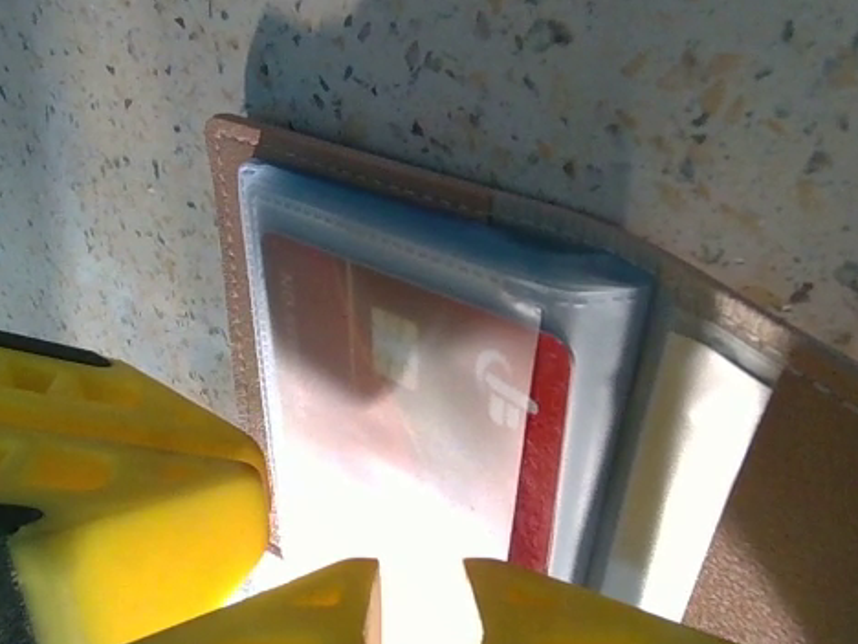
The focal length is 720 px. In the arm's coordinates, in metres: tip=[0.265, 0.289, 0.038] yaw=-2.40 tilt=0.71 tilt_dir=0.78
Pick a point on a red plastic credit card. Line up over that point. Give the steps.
Red plastic credit card: at (550, 430)
Where the gripper would land: (493, 525)
Error right in the picture ~ 0.008 m
Error up in the picture ~ 0.020 m
Picture right, in the arm's axes = (cos(yaw), sin(yaw)) = (cos(-2.40), sin(-2.40)) = (-0.737, -0.675)
Picture up, in the arm's axes = (-sin(yaw), cos(yaw)) = (0.675, -0.737)
Move = error right * picture right + error up * picture up = 0.008 * (-0.737, -0.675) + 0.020 * (0.675, -0.737) = (0.008, -0.020) m
Target = tip + move = (0.265, 0.289) + (0.008, -0.020) = (0.273, 0.269) m
Length of the move = sqrt(0.008**2 + (-0.020)**2) = 0.022 m
Lined up before moving (within 0.02 m)? 0.022 >= 0.02, so no
